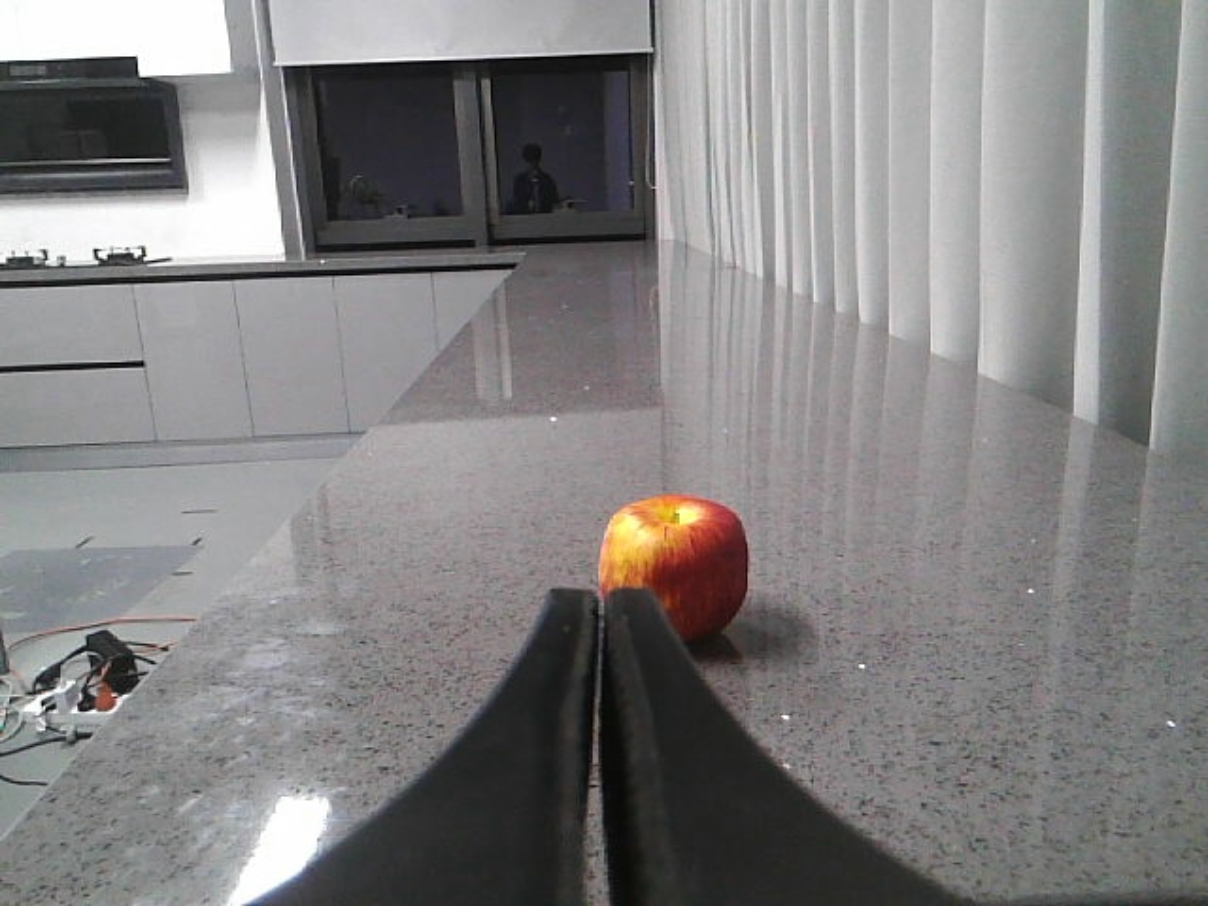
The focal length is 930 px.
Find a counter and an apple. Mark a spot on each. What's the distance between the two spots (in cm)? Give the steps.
Counter: at (946, 661), depth ≈ 42.1 cm
Apple: at (676, 561), depth ≈ 41.6 cm
Difference in the image plane ≈ 13.0 cm
Depth difference = 42.1 - 41.6 = 0.5 cm
Straight-line distance = sqrt(difference in the image plane^2 + depth difference^2) = sqrt(13.0^2 + 0.5^2) = 13.0 cm
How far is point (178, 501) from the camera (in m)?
3.51
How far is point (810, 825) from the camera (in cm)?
7.3
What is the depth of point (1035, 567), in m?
0.52
